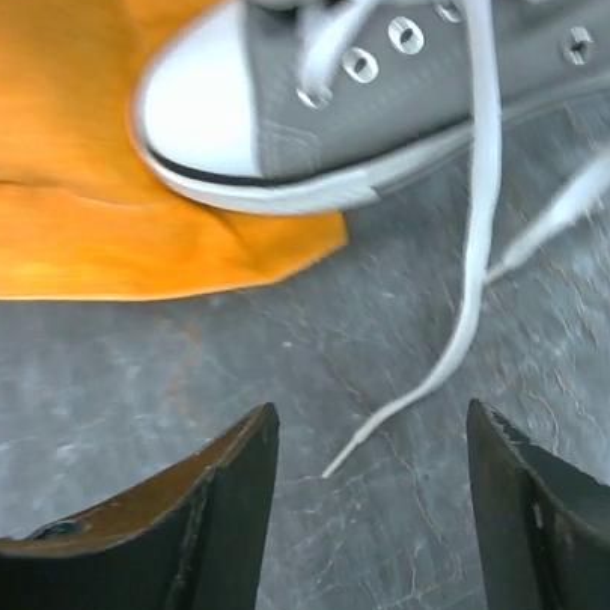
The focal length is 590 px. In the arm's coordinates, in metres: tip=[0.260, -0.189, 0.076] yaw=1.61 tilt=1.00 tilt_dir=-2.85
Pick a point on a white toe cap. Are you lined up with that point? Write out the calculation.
White toe cap: at (195, 101)
Going straight down, the gripper lands at: (443, 408)
Gap right in the image ~ -0.072 m
Gap up in the image ~ 0.105 m
Image right, in the arm's axes = (cos(yaw), sin(yaw)) = (cos(1.61), sin(1.61)) = (-0.039, 0.999)
Image up, in the arm's axes = (-sin(yaw), cos(yaw)) = (-0.999, -0.039)
Move = gap right * image right + gap up * image up = -0.072 * (-0.039, 0.999) + 0.105 * (-0.999, -0.039) = (-0.102, -0.076) m
Target = tip + move = (0.260, -0.189) + (-0.102, -0.076) = (0.158, -0.265) m
Distance to move = sqrt((-0.102)**2 + (-0.076)**2) = 0.127 m
Lined up (within 0.02 m)? 0.127 >= 0.02, so no
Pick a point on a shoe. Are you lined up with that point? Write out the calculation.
Shoe: at (282, 107)
Going straight down, the gripper lands at: (443, 408)
Gap right in the image ~ -0.037 m
Gap up in the image ~ 0.096 m
Image right, in the arm's axes = (cos(yaw), sin(yaw)) = (cos(1.61), sin(1.61)) = (-0.039, 0.999)
Image up, in the arm's axes = (-sin(yaw), cos(yaw)) = (-0.999, -0.039)
Move = gap right * image right + gap up * image up = -0.037 * (-0.039, 0.999) + 0.096 * (-0.999, -0.039) = (-0.094, -0.041) m
Target = tip + move = (0.260, -0.189) + (-0.094, -0.041) = (0.166, -0.230) m
Distance to move = sqrt((-0.094)**2 + (-0.041)**2) = 0.103 m
Lined up (within 0.02 m)? 0.103 >= 0.02, so no
